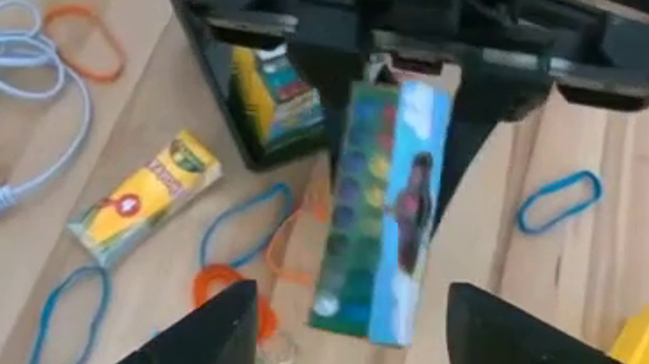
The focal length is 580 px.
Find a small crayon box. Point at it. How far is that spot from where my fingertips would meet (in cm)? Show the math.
Where the fingertips would meet: pixel (364, 303), depth ≈ 10.9 cm
Small crayon box: pixel (114, 225), depth ≈ 34.6 cm
Forward = object depth - fingertip depth = 34.6 - 10.9 = 23.7 cm
Right of the fingertips ≈ -12.8 cm
Down from the fingertips ≈ -0.7 cm
Straight-line distance = √(forward² + right² + down²) = √(23.7² + (-12.8)² + (-0.7)²) = 26.9 cm
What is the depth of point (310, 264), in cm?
37.4
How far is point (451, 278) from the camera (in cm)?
38.5
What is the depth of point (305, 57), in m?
0.203
